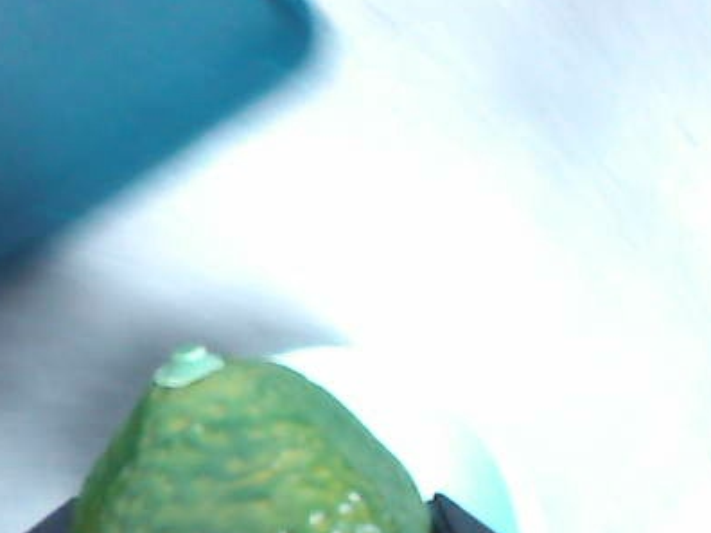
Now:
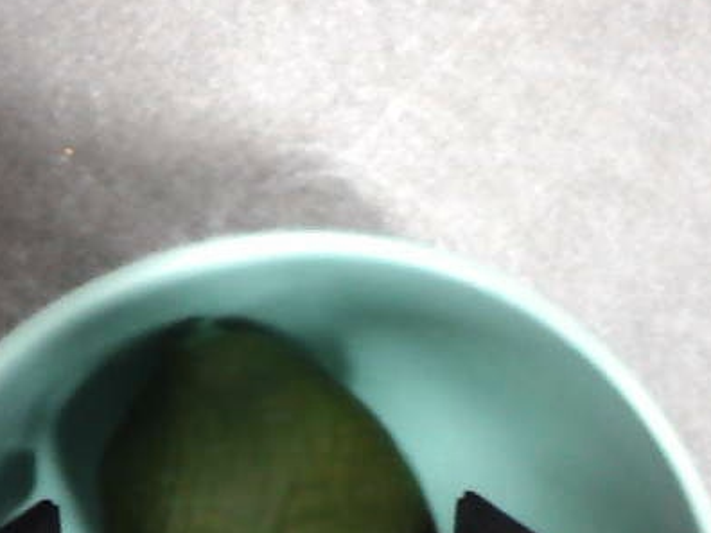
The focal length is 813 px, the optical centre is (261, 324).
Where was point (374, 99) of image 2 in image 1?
[380, 307]
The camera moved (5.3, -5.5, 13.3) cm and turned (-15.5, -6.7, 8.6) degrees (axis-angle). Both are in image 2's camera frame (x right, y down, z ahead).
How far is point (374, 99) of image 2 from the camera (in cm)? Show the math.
Match in image 1: (380, 307)
Lens distortion: small
With the camera's turn undone = (380, 307) rotated by (15.5, 6.7, -8.6) degrees = (466, 50)
Disparity in x = 466 - 374 = 92 px
Pixels from centre = 466 - 261 = 205 px
Depth = (focal length * move right - pixels from centre * move ahead) / disparity = (813 * 5.3 - 205 * 13.3) / 92 = (4308.9 - 2726.5) / 92 = 1582.4 / 92 = 17.2 cm
